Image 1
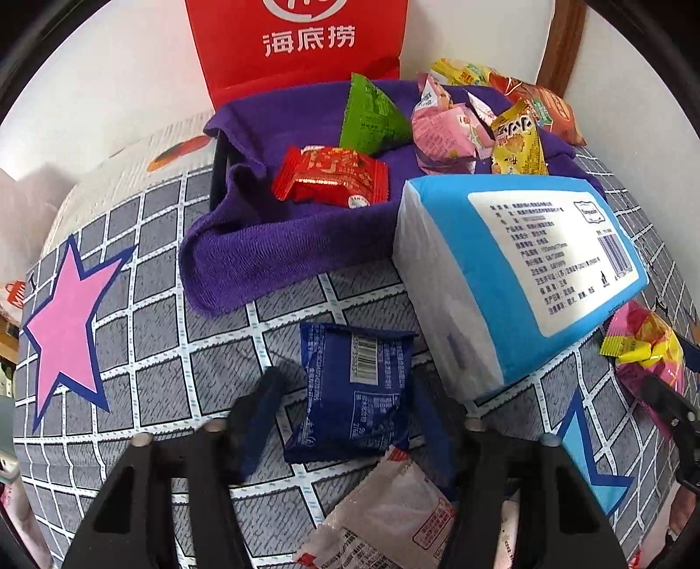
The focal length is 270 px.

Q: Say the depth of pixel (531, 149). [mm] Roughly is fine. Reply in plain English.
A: Pixel (531, 149) is at a depth of 153mm.
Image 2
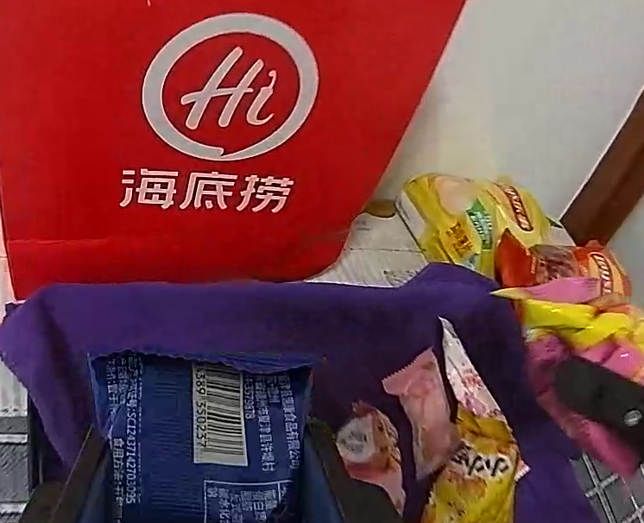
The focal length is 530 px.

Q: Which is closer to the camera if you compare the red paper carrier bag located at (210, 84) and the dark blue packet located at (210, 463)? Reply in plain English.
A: Looking at the red paper carrier bag located at (210, 84) and the dark blue packet located at (210, 463), what sits nearer the lens is the dark blue packet.
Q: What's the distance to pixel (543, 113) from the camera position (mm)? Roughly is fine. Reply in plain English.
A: Pixel (543, 113) lies at roughly 532mm from the camera.
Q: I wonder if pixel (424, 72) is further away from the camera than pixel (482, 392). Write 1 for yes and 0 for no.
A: 0
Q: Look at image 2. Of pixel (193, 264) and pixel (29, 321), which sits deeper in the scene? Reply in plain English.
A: Between pixel (29, 321) and pixel (193, 264), the one that lies farther from the camera is pixel (193, 264).
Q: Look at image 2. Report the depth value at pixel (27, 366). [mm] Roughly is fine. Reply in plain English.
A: The range from the camera to pixel (27, 366) is 228mm.
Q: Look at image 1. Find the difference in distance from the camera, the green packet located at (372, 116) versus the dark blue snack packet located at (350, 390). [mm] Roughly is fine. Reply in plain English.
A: The distance from the camera to the green packet located at (372, 116) exceeds that to the dark blue snack packet located at (350, 390) by 52mm.
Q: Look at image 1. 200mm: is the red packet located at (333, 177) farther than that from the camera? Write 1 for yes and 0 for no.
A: 0
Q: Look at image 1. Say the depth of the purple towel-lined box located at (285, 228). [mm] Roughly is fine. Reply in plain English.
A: From where the picture was taken, the purple towel-lined box located at (285, 228) is about 113mm away.
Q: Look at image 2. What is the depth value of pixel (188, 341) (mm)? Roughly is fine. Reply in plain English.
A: From the lens, pixel (188, 341) is about 297mm away.
